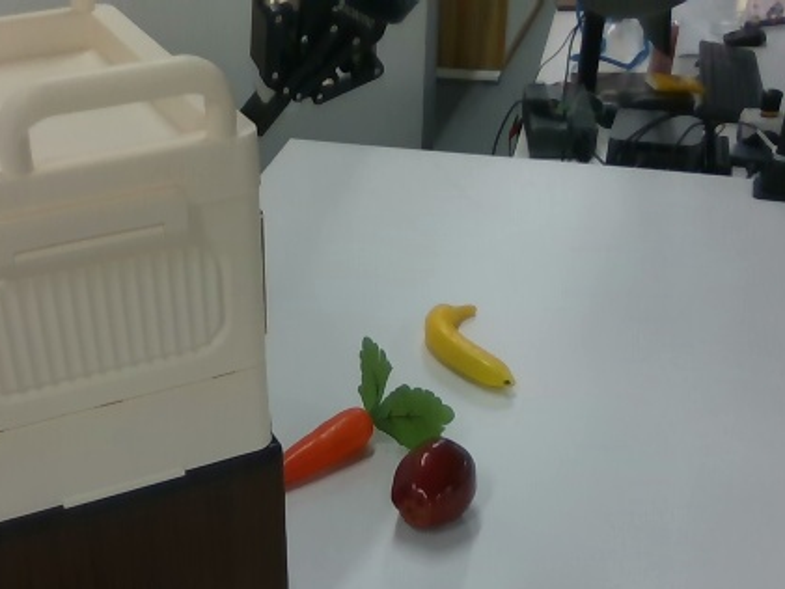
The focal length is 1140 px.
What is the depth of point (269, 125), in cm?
86.3
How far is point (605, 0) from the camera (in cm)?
68.6
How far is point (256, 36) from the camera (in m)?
0.805
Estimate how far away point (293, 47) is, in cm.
82.8
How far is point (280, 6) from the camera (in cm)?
77.9
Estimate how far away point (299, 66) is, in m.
0.815
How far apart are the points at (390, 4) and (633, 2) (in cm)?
16.9
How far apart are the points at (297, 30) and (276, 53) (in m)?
0.021
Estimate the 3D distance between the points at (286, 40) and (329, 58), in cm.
3.4
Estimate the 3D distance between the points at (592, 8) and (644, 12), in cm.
3.1
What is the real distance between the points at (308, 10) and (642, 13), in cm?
22.3
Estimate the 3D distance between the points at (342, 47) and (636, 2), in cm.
21.9
